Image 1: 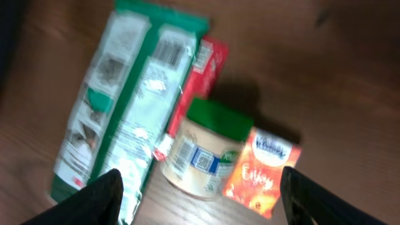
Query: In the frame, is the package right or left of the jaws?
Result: right
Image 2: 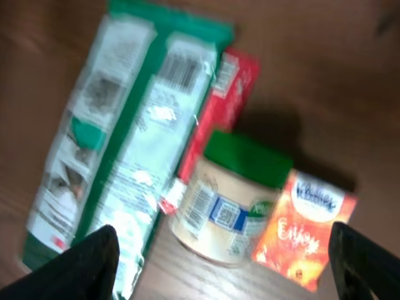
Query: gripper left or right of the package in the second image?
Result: left
